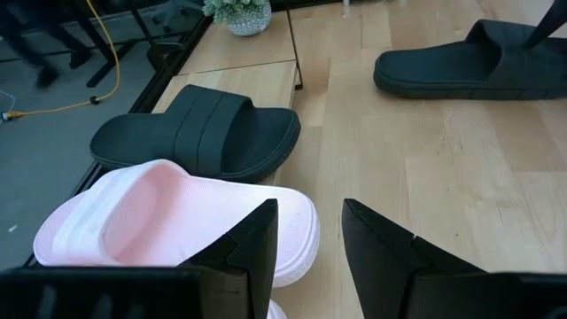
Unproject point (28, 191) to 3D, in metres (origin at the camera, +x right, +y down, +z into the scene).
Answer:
(-1.658, 0.188, 1.830)

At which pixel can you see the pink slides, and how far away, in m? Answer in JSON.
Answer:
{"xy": [169, 222], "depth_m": 0.239}

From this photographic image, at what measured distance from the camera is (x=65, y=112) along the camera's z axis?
2398 mm

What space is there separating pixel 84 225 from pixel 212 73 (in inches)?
11.40

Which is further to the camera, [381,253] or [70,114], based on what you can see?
[70,114]

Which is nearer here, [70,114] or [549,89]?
[549,89]

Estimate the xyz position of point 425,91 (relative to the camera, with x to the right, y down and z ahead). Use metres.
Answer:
(0.172, -0.087, 0.350)

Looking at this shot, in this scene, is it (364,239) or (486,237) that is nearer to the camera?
(364,239)

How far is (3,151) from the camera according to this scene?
2.20 meters

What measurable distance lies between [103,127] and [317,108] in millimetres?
270

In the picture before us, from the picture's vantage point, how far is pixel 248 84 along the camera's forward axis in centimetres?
38.8

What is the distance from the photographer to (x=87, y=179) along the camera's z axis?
37.2 centimetres

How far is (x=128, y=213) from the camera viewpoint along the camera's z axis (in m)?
0.22

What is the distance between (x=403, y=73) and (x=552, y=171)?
18.1 centimetres

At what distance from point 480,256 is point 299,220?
157mm

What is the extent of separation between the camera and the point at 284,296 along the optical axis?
0.25 metres

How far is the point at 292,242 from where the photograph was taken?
7.87 inches

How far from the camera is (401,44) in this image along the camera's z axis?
0.45 meters
